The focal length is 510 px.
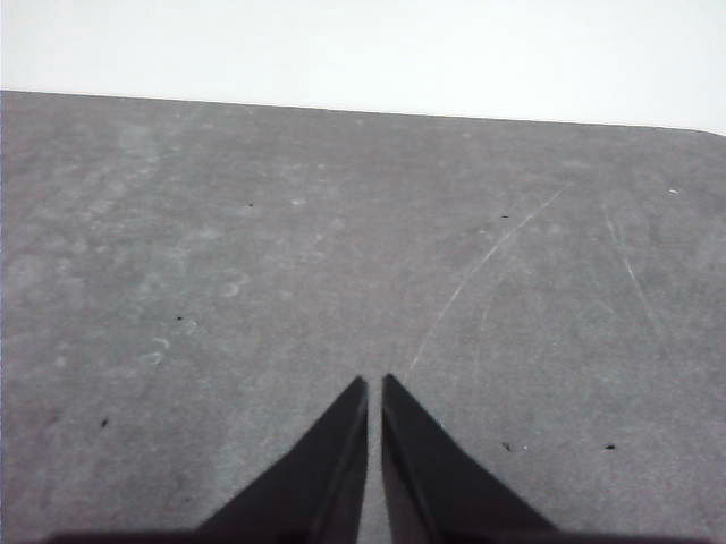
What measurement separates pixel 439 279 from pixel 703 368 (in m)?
0.17

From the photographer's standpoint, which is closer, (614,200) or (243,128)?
(614,200)

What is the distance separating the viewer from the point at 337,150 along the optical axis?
0.57m

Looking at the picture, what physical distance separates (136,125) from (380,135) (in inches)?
11.00

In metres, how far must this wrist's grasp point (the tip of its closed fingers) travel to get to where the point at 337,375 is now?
0.17

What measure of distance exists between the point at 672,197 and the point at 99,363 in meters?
0.53

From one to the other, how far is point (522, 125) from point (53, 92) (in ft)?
2.00

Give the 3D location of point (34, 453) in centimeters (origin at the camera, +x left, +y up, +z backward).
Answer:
(15.3, -8.3, -23.2)

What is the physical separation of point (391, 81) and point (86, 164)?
367mm

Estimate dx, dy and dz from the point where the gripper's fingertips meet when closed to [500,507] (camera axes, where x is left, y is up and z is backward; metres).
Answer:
(-0.017, -0.003, 0.053)

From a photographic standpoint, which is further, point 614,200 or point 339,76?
point 339,76

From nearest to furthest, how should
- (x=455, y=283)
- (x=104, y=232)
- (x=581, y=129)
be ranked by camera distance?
(x=455, y=283), (x=104, y=232), (x=581, y=129)

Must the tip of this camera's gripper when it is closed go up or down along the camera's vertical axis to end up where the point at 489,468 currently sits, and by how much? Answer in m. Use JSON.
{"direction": "down", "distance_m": 0.064}

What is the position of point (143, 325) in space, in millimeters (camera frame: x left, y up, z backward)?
(137, -33, -309)

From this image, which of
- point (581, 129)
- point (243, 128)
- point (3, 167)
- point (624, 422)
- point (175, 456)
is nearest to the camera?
point (175, 456)

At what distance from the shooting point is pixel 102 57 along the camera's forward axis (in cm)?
63.4

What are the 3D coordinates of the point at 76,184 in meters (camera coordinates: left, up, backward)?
(0.262, 0.077, -0.455)

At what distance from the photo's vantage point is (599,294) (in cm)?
36.9

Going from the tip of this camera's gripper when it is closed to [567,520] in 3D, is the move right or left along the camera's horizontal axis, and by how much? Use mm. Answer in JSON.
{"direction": "right", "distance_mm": 84}

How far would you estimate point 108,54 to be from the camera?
63.3 cm

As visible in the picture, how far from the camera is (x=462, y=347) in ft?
1.02

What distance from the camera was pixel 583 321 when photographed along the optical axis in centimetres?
34.1

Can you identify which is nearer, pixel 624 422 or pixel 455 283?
pixel 624 422

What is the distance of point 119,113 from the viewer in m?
0.61

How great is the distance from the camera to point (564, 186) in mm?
525

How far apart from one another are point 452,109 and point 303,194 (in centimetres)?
30.2

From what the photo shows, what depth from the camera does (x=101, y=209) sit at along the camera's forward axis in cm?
42.2
